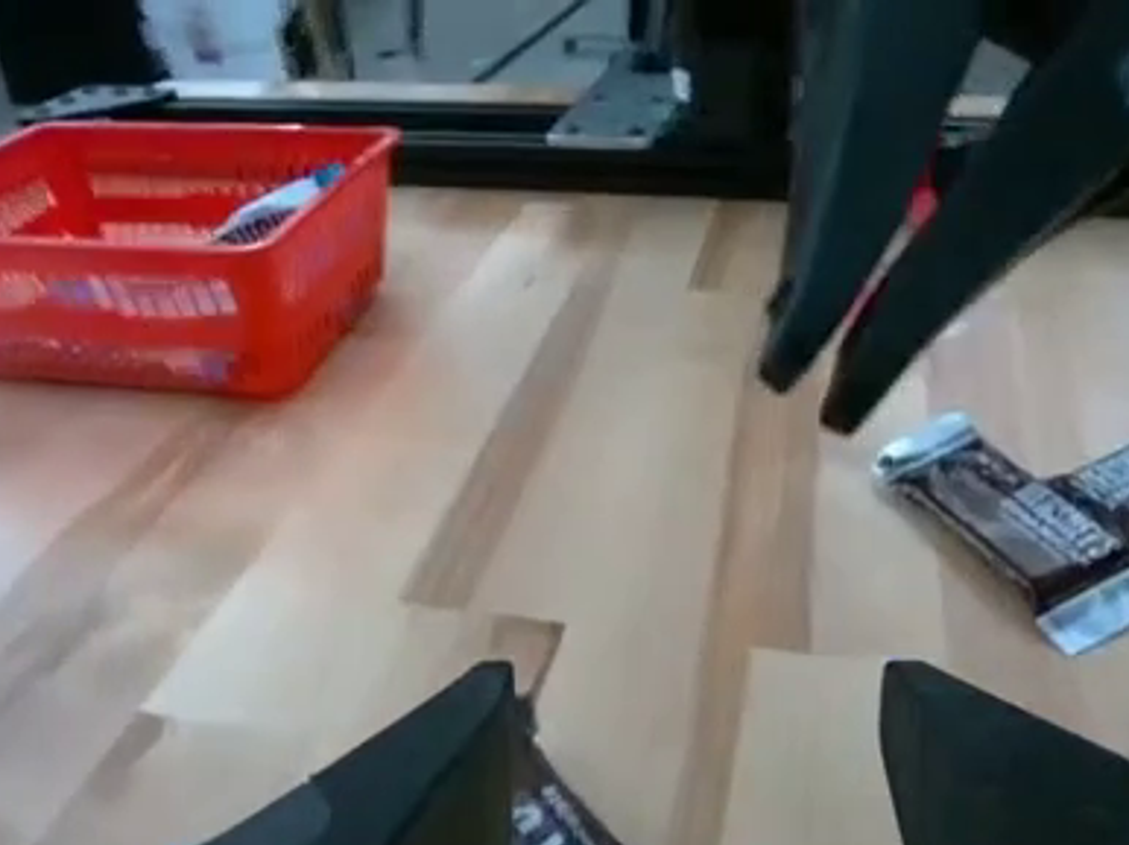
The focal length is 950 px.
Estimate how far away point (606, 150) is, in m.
0.43
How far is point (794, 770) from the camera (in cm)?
19.1
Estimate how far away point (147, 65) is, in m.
3.44
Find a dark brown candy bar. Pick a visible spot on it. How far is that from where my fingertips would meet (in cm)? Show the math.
Where the fingertips would meet: pixel (704, 700), depth: about 11.0 cm
Dark brown candy bar: pixel (1086, 583), depth: about 22.0 cm
Ahead = object depth - fingertip depth = 22.0 - 11.0 = 11.0 cm
Right of the fingertips: about 9.9 cm
Down from the fingertips: about -0.8 cm
Distance = sqrt(ahead^2 + right^2 + down^2) = sqrt(11.0^2 + 9.9^2 + (-0.8)^2) = 14.8 cm
